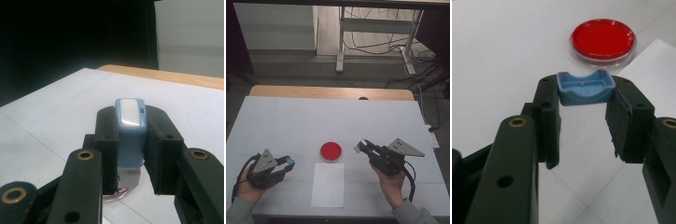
Distance (the spot at pixel <658, 33>, the small blue cap at <586, 87>) (cm) = 23
distance the spot at pixel <499, 61> to the spot at pixel <504, 29> (cm) = 7
the spot at pixel <572, 40> or the small blue cap at <586, 87> nearer camera = small blue cap at <586, 87>
depth order the spot at pixel <499, 61> vs the spot at pixel <504, 29> - farther = spot at pixel <504, 29>
